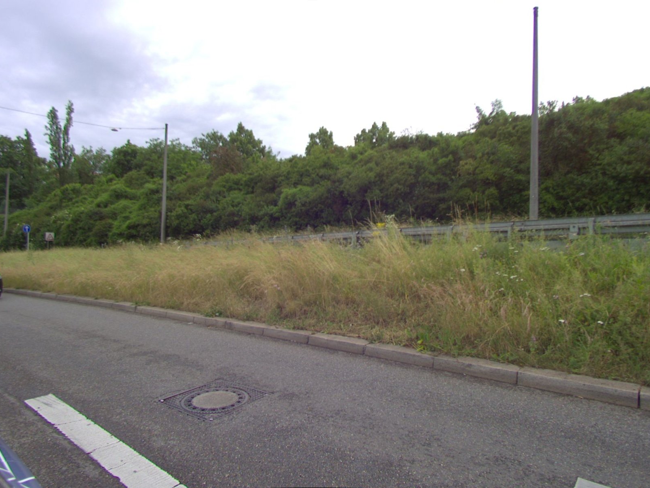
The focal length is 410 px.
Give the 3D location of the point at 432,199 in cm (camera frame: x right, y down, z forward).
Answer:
(631, -250, 2391)

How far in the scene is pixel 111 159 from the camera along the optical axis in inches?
2974

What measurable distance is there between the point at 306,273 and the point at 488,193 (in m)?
16.8

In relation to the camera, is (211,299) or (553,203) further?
(553,203)

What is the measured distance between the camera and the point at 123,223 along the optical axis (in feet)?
141

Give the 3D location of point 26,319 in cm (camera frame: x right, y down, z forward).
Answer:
(-641, 158, 855)

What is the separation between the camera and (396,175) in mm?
25810

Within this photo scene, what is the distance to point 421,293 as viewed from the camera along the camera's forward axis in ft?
21.9

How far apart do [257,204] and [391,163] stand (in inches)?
466

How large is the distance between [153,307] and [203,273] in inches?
53.3

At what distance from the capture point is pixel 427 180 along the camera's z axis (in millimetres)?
24246

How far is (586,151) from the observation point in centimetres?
2073

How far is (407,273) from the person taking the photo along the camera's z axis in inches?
275

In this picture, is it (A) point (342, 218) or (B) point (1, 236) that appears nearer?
(A) point (342, 218)

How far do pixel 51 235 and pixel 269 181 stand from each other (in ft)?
97.4

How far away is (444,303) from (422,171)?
20.6 m

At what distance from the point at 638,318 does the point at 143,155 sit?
2735 inches

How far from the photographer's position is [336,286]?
664 centimetres

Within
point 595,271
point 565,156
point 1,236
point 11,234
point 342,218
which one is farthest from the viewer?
point 1,236

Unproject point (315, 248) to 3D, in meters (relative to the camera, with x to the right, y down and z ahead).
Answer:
(-0.24, 0.11, 9.76)

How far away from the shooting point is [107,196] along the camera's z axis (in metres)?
48.0

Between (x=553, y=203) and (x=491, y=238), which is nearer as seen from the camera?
(x=491, y=238)

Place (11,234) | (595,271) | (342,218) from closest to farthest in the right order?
(595,271)
(342,218)
(11,234)
